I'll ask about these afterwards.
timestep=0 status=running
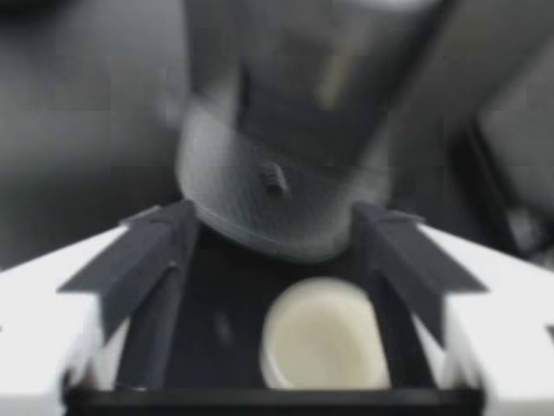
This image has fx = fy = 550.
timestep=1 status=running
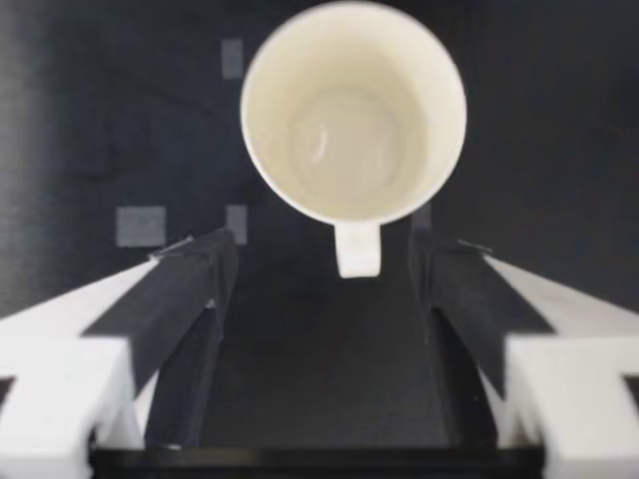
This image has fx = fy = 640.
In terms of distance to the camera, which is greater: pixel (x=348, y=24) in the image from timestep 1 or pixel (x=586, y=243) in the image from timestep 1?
Of pixel (x=348, y=24) in the image from timestep 1 and pixel (x=586, y=243) in the image from timestep 1, the more distant from the viewpoint is pixel (x=586, y=243) in the image from timestep 1.
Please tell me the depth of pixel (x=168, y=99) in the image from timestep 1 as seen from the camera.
From the lens, pixel (x=168, y=99) in the image from timestep 1 is about 30.9 cm away.
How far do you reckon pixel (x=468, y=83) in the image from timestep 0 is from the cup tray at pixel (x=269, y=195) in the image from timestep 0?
Straight-line distance, pixel (x=468, y=83) in the image from timestep 0 to the cup tray at pixel (x=269, y=195) in the image from timestep 0: 27.5 cm.
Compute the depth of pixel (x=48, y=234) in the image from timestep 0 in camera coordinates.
The distance between the lens and pixel (x=48, y=234) in the image from timestep 0 is 43.5 cm.
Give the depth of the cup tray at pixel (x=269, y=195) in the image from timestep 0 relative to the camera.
The cup tray at pixel (x=269, y=195) in the image from timestep 0 lies at roughly 44.6 cm from the camera.
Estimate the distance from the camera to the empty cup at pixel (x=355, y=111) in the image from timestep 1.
Looking through the camera, the empty cup at pixel (x=355, y=111) in the image from timestep 1 is about 30.7 cm away.
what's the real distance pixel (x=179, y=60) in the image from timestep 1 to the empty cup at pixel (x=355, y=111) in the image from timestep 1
The estimated distance from the empty cup at pixel (x=355, y=111) in the image from timestep 1 to pixel (x=179, y=60) in the image from timestep 1 is 8.9 cm.
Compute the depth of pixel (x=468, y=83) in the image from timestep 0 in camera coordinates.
The distance between the camera and pixel (x=468, y=83) in the image from timestep 0 comes out to 57.8 cm.
